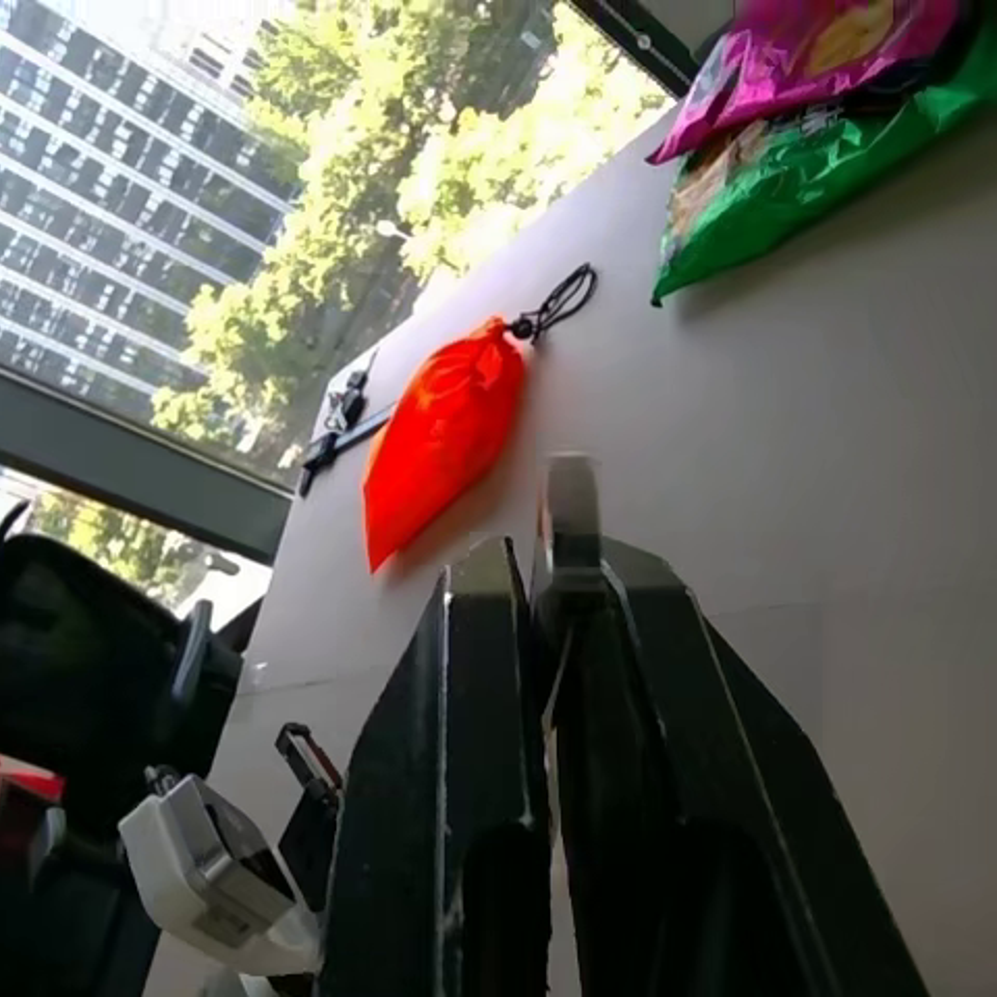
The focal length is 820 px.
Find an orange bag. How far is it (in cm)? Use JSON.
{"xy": [453, 416], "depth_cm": 56.7}
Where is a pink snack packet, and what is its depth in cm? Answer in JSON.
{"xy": [790, 52], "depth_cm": 40.6}
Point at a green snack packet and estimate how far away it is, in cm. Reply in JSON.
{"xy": [767, 177], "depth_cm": 39.7}
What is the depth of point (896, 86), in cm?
35.7
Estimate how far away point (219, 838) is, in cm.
24.2
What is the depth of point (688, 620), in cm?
7.4
